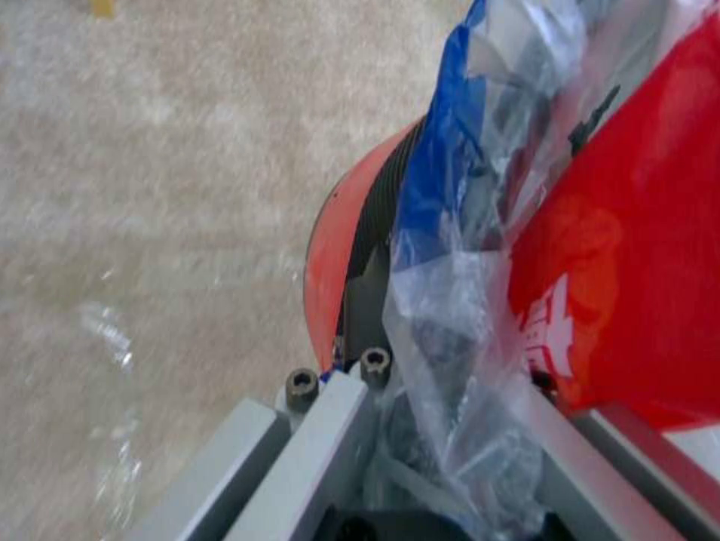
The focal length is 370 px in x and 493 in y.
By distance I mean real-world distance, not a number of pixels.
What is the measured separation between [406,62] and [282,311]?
0.510 m

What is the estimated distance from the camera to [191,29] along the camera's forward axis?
589 millimetres

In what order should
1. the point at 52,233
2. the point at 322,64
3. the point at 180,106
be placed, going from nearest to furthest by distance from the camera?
1. the point at 52,233
2. the point at 180,106
3. the point at 322,64

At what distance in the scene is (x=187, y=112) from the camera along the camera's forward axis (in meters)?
0.549

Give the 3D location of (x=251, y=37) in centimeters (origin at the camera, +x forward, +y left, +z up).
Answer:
(63.7, 18.9, 30.4)

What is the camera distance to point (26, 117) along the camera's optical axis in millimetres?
453

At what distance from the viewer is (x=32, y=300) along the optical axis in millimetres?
408

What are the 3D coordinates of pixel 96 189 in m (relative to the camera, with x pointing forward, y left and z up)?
(0.466, 0.337, 0.077)

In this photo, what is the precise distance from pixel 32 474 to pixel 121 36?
44.4cm

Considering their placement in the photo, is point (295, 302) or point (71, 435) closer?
point (71, 435)

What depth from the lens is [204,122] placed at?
55.6 centimetres

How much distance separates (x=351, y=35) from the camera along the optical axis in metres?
0.743

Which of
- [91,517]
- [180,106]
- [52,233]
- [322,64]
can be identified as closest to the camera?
[91,517]

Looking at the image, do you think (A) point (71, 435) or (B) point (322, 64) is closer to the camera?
(A) point (71, 435)

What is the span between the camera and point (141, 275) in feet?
1.518

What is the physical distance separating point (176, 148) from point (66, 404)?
0.280 metres

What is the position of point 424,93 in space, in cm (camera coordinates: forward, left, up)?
(78.8, -13.7, 28.4)

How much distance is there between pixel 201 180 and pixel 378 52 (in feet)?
1.405

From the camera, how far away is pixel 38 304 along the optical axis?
40.9cm

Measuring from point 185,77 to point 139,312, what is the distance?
0.933 ft

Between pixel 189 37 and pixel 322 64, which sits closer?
pixel 189 37

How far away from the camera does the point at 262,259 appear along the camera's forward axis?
539mm

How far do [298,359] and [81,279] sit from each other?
0.275m
